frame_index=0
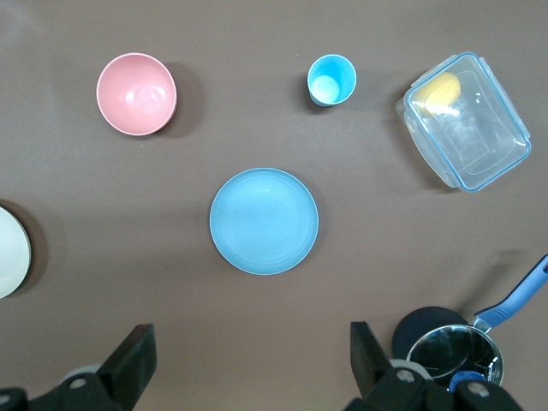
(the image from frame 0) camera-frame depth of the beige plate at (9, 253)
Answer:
60 centimetres
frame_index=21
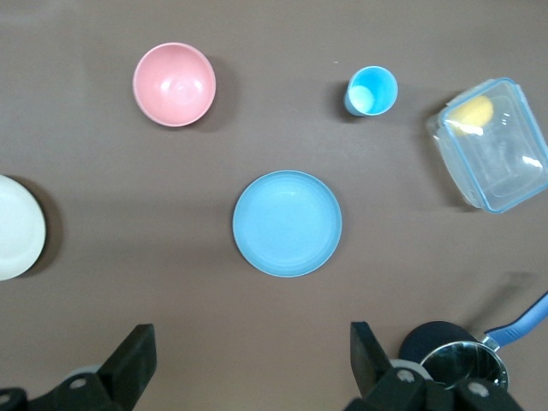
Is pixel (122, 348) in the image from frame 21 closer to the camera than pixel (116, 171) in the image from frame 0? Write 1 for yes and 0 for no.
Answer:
1
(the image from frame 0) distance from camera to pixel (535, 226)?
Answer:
62 centimetres
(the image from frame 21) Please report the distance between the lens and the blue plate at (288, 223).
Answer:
63 centimetres
